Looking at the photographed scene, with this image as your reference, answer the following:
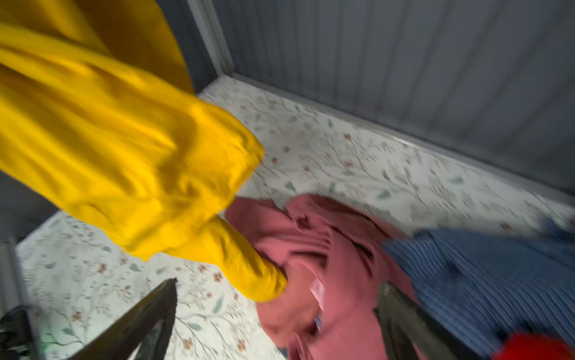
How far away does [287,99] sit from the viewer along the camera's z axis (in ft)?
1.914

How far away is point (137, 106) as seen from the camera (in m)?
0.149

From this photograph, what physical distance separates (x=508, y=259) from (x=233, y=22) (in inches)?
29.09

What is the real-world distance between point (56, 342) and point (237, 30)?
77.0 centimetres

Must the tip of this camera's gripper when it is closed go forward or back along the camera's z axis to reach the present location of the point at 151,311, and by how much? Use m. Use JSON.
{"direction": "back", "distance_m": 0.022}

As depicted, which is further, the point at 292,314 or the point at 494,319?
the point at 292,314

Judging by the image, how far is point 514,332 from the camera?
20.8 cm

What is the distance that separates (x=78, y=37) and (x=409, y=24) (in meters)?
0.428

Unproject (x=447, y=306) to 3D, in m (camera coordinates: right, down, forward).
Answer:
(0.180, 0.130, 0.214)

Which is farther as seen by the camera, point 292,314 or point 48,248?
point 48,248

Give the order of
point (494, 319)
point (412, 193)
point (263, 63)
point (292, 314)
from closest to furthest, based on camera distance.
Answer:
point (494, 319) < point (292, 314) < point (412, 193) < point (263, 63)

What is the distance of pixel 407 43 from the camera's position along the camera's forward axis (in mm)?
351

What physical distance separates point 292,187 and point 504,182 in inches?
14.94

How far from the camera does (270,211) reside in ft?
1.082

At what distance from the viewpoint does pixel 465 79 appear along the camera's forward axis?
0.334m

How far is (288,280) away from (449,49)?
0.423m

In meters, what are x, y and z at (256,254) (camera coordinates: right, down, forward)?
(-0.028, 0.095, 0.260)

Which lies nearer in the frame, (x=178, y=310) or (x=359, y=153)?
(x=178, y=310)

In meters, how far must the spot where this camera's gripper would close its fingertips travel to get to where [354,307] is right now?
0.140

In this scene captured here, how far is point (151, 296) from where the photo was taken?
0.078 m

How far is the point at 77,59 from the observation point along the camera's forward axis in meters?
0.125

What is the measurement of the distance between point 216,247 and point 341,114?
0.444 metres

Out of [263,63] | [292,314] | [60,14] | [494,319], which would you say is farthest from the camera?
[263,63]

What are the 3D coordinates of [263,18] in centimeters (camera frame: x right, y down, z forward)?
(-3.8, -37.3, 50.9)

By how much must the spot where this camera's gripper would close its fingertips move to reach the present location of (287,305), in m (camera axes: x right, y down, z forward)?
(0.015, 0.127, 0.201)

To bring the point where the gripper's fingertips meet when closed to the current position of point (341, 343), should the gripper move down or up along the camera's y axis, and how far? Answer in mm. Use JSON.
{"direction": "down", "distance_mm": 97}

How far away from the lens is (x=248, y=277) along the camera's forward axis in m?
0.247
